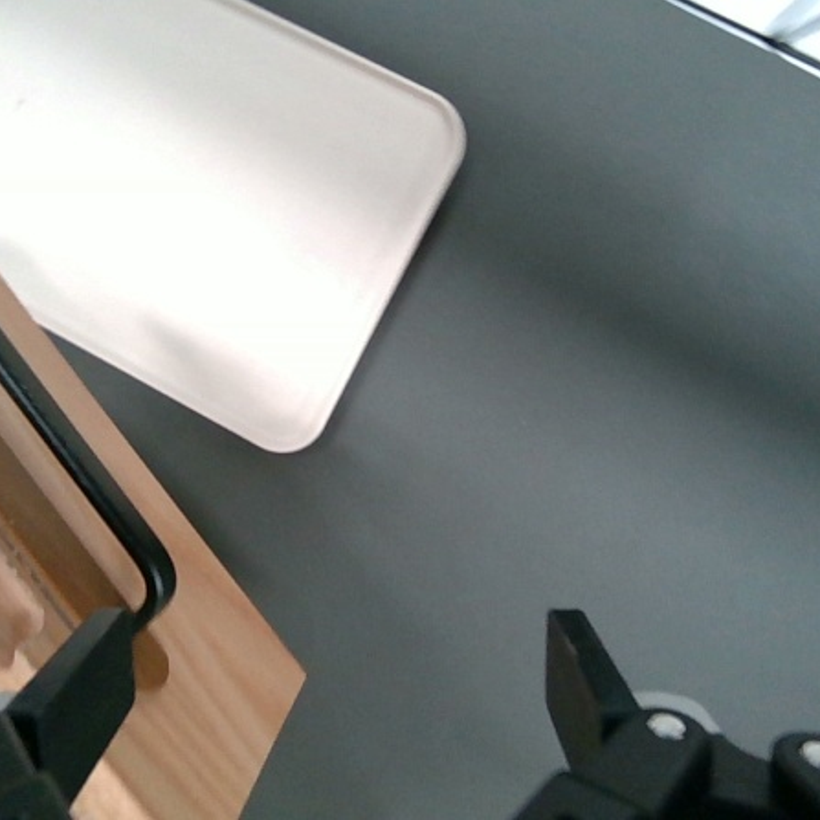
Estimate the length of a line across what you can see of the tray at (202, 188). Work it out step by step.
Real size ≈ 27.0 cm
Opposite edges: (70, 338), (243, 0)
Apparent size = √((243 - 70)² + (338 - 0)²) = 380 px
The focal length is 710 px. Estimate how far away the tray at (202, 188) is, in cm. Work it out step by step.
Depth = focal length × real size / apparent size = 710 × 27.0 / 380 = 50.4 cm
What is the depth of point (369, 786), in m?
0.527
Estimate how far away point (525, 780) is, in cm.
51.2
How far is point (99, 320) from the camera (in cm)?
51.8
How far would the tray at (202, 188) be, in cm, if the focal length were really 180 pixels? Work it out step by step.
Depth = focal length × real size / apparent size = 180 × 27.0 / 380 = 12.8 cm
